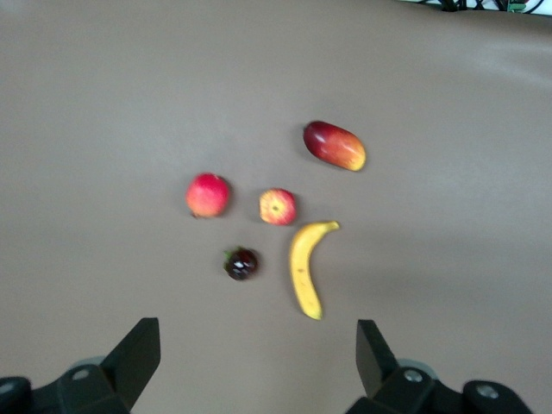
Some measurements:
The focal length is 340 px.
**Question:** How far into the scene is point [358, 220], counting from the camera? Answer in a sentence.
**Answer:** Point [358, 220] sits 64.3 cm from the camera.

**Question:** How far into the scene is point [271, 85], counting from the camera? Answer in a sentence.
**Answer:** Point [271, 85] sits 63.3 cm from the camera.

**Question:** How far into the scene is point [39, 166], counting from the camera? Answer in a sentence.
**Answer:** Point [39, 166] sits 66.8 cm from the camera.

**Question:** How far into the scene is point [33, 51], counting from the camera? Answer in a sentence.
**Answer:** Point [33, 51] sits 65.3 cm from the camera.

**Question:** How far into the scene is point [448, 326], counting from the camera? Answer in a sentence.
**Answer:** Point [448, 326] sits 64.7 cm from the camera.

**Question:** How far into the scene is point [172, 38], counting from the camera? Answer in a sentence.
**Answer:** Point [172, 38] sits 63.6 cm from the camera.

